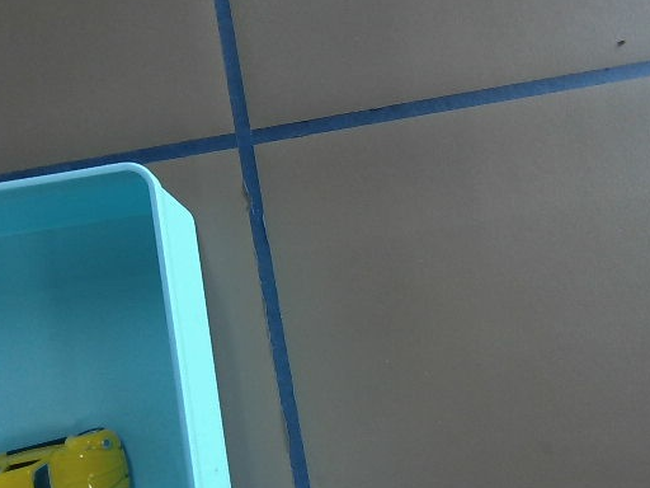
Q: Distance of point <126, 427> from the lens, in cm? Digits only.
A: 38.0
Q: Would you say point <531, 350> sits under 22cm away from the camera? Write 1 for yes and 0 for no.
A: 0
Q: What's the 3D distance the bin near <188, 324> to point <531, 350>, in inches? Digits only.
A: 8.7
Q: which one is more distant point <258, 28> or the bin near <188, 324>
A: point <258, 28>
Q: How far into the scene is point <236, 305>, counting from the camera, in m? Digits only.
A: 0.391
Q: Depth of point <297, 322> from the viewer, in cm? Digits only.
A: 38.9
